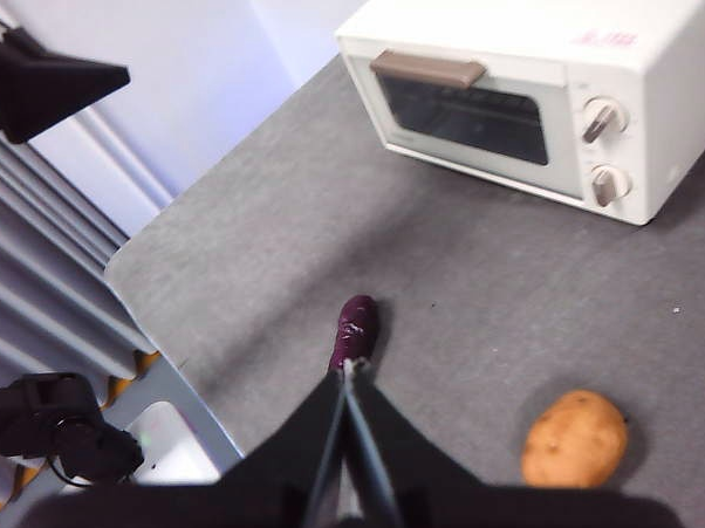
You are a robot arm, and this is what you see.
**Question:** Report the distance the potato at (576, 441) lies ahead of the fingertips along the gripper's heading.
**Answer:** around 20.4 cm

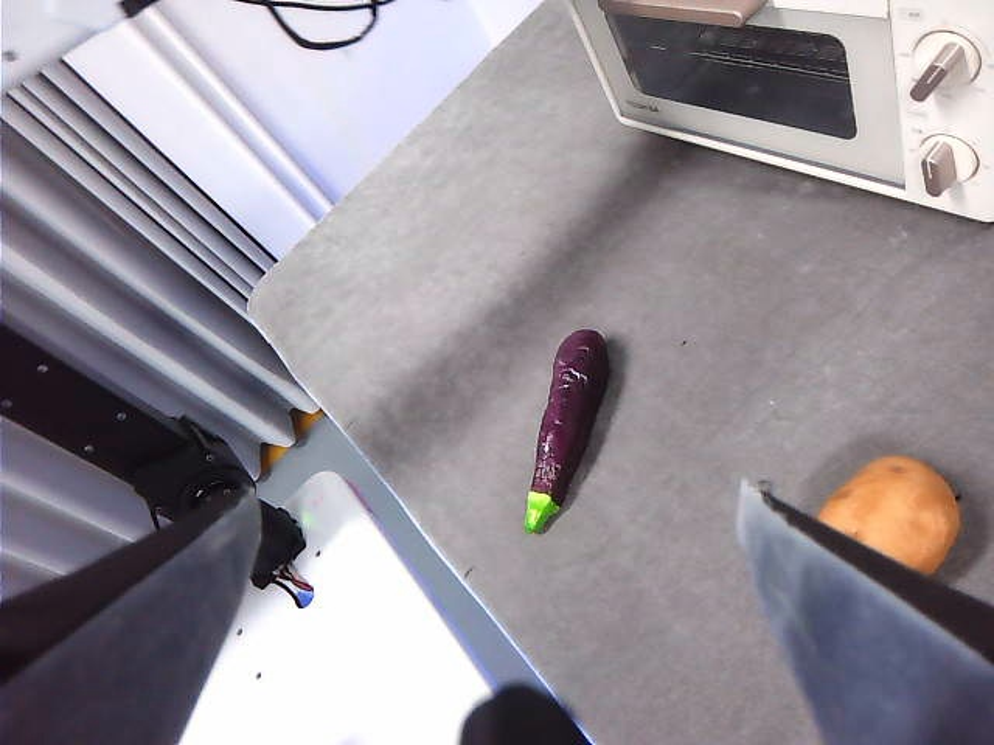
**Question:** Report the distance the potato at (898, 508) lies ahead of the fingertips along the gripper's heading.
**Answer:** around 20.5 cm

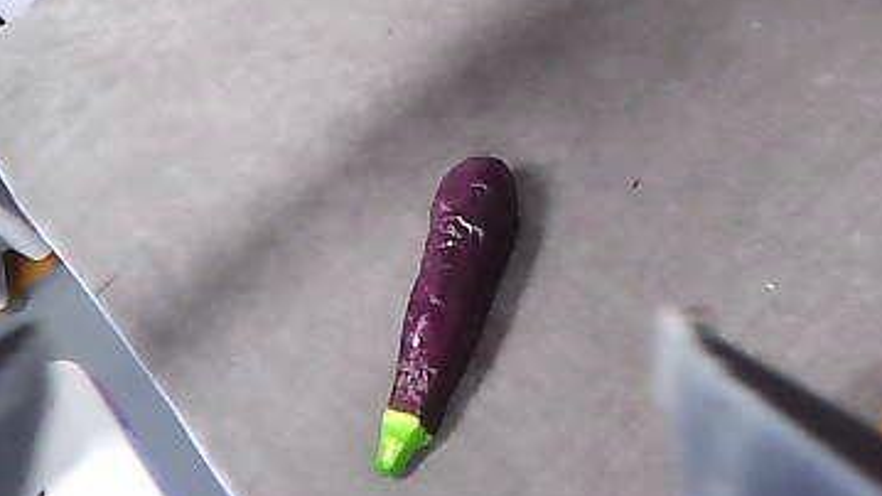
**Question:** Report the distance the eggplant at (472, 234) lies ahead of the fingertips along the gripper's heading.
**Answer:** around 38.0 cm

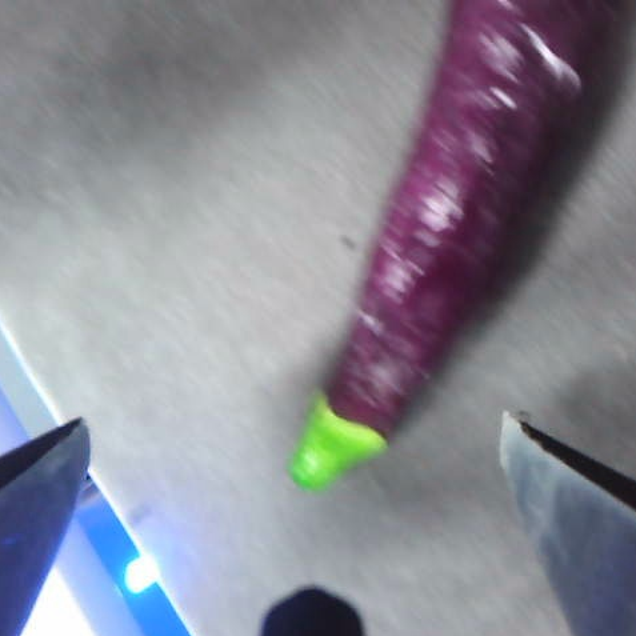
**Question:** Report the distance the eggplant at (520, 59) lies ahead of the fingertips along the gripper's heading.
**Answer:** around 3.2 cm

